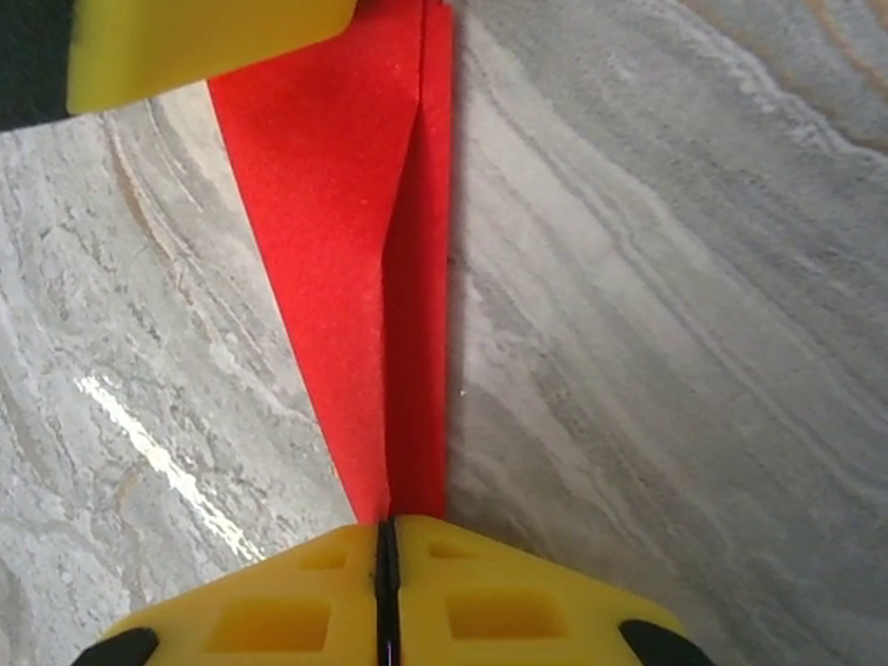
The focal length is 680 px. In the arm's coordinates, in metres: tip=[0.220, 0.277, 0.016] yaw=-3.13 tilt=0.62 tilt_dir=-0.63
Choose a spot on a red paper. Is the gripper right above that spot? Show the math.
Red paper: at (335, 128)
Where the gripper would land: (400, 539)
Offset right in the image ~ -0.005 m
Offset up in the image ~ 0.057 m
Image right, in the arm's axes = (cos(yaw), sin(yaw)) = (cos(-3.13), sin(-3.13)) = (-1.000, -0.012)
Image up, in the arm's axes = (-sin(yaw), cos(yaw)) = (0.012, -1.000)
Move = offset right * image right + offset up * image up = -0.005 * (-1.000, -0.012) + 0.057 * (0.012, -1.000) = (0.006, -0.057) m
Target = tip + move = (0.220, 0.277) + (0.006, -0.057) = (0.226, 0.220) m
Distance to move = sqrt(0.006**2 + (-0.057)**2) = 0.057 m
Lined up (within 0.02 m)? 0.057 >= 0.02, so no
